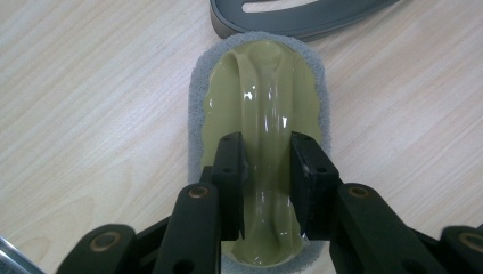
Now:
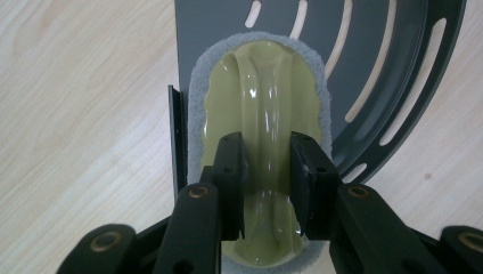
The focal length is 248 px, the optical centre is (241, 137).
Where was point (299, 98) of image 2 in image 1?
moved
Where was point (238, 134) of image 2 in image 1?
moved
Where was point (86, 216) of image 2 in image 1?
[84, 12]
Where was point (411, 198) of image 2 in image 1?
[463, 45]
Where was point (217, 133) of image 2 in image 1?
moved
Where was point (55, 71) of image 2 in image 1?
out of view
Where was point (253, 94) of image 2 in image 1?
moved
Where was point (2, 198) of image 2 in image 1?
out of view
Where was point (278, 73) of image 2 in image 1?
moved
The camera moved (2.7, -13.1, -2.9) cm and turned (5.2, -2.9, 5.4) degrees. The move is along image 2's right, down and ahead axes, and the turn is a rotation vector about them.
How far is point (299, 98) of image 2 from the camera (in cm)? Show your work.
Same point in image 1: it moved, so can't triangulate
Depth by eye ≈ 11.1 cm
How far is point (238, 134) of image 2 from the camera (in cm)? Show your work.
Same point in image 1: it moved, so can't triangulate
Depth by eye ≈ 10.0 cm
